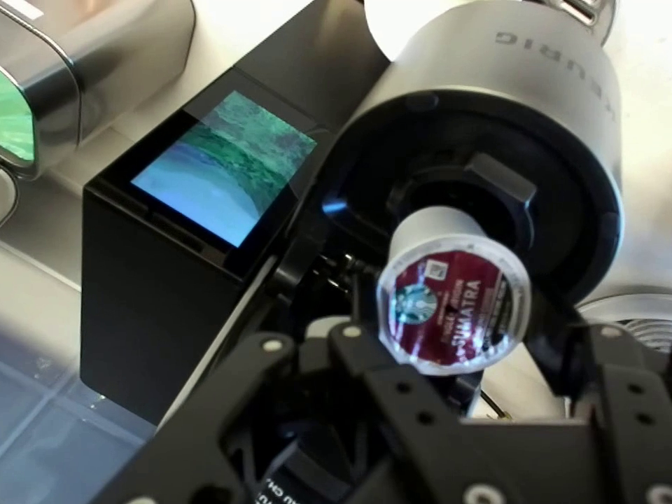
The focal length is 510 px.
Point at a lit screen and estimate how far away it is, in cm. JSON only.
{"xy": [224, 168], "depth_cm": 25.5}
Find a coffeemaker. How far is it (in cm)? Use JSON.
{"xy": [512, 62], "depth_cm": 18.2}
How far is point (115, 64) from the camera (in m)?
0.443
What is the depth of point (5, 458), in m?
0.444
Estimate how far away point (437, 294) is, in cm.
15.9
